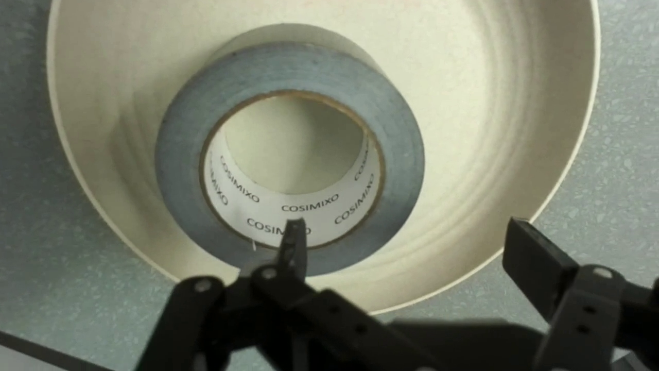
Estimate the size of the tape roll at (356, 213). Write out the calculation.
Actual span: about 11.2 cm
Edges: (184, 230), (396, 89)
Span in the image = sqrt((396 - 184)^2 + (230 - 89)^2) = 255 px
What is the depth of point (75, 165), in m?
0.177
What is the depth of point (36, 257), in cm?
24.7
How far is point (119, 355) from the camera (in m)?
0.302
